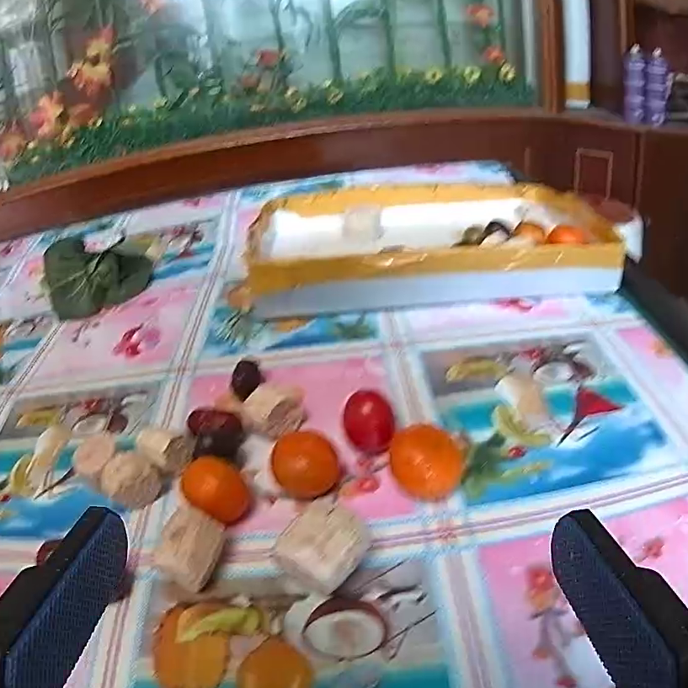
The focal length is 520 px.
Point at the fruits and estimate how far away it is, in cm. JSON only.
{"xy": [305, 463], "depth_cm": 23.3}
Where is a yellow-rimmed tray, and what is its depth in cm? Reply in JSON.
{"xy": [431, 274], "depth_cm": 35.6}
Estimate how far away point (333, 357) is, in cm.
33.5
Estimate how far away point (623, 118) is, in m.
1.190
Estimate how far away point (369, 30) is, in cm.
118.0
